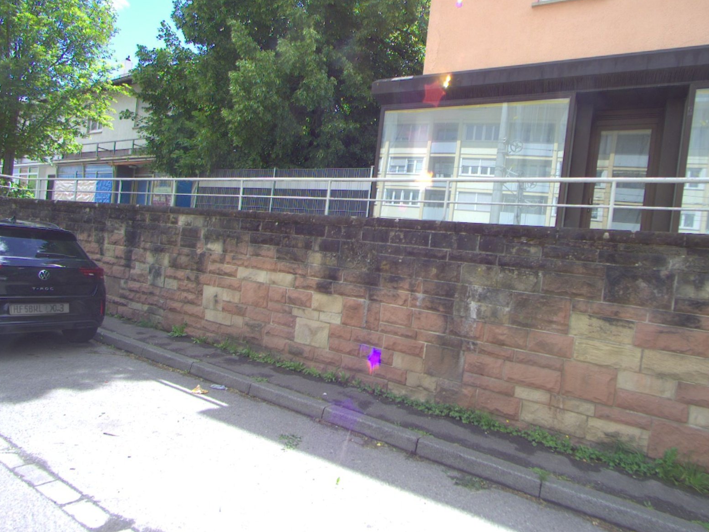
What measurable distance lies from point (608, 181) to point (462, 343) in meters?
1.91

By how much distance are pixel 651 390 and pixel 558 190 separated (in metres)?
4.10

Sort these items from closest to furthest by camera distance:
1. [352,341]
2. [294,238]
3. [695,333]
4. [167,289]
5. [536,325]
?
[695,333] < [536,325] < [352,341] < [294,238] < [167,289]

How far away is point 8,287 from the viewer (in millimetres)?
5224

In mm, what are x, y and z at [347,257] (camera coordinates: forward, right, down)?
(5188, -82, -93)

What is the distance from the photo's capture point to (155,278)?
720 cm

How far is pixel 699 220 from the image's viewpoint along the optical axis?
20.0 feet

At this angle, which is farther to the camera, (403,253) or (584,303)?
(403,253)

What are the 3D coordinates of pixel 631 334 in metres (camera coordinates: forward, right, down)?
(3.54, 2.27, 0.54)

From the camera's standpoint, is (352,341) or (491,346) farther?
(352,341)

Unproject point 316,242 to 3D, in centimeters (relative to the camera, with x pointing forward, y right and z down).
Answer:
(543, -45, -27)

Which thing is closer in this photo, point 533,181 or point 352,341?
point 533,181

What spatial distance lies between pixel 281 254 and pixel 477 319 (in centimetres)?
263

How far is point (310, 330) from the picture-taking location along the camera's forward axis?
5.42 m

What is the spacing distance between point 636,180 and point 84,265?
20.2 ft

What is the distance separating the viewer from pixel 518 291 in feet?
13.4

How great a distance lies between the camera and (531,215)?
747 cm

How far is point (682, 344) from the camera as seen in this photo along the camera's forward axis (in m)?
3.33

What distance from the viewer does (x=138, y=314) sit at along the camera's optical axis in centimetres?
744

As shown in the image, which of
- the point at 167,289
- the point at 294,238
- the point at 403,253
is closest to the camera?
the point at 403,253

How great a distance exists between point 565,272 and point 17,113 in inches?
621

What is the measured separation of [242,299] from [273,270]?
0.66 metres

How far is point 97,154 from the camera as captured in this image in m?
21.4
